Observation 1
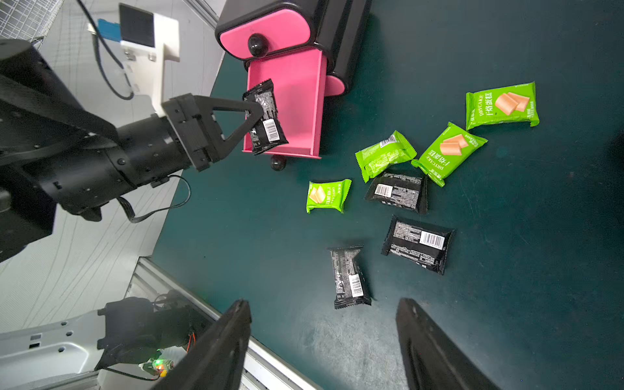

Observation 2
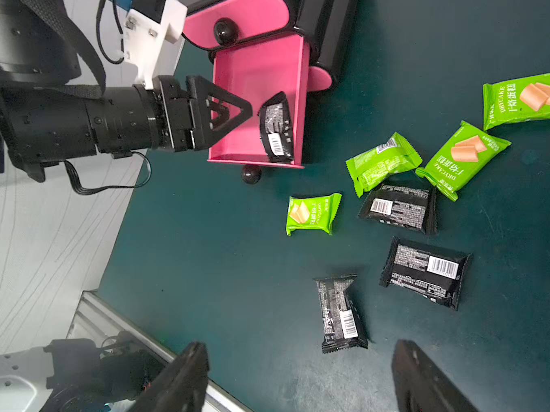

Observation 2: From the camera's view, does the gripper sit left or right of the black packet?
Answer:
Left
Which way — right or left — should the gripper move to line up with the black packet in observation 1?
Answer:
Right
